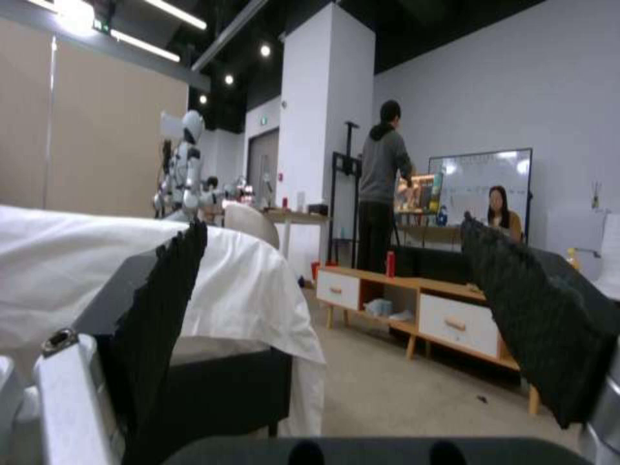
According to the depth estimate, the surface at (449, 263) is 2.04 m from the camera.
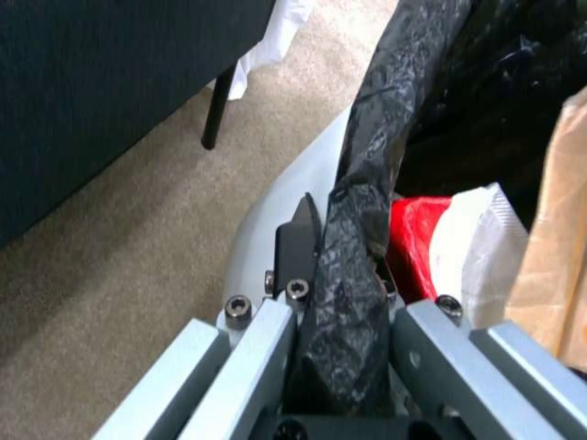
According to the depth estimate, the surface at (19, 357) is 0.34 m from the camera.
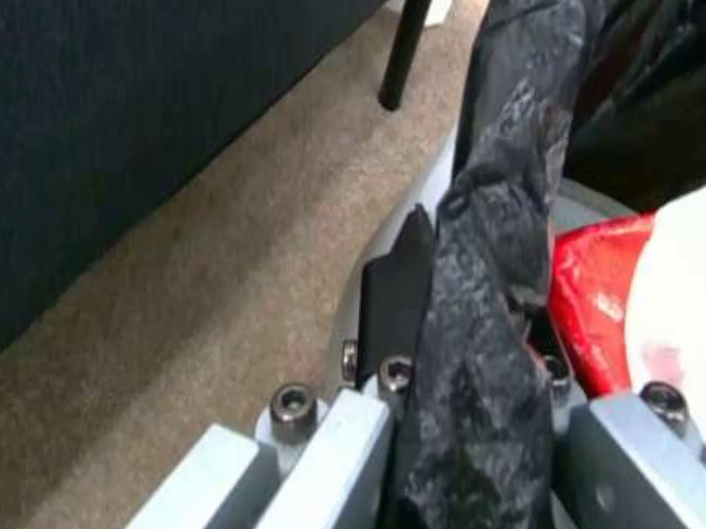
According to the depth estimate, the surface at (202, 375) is 0.43 m from the camera.
